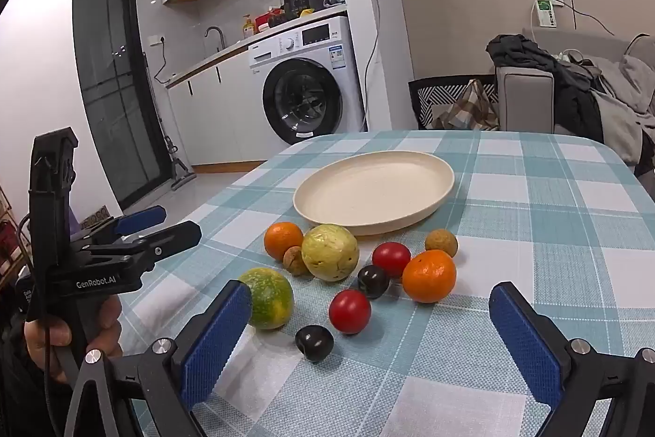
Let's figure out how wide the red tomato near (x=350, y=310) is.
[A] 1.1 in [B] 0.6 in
[A] 1.1 in
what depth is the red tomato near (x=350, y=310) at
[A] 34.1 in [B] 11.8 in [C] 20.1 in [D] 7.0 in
[D] 7.0 in
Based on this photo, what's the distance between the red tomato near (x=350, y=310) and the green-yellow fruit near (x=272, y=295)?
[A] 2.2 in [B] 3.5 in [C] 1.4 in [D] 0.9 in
[A] 2.2 in
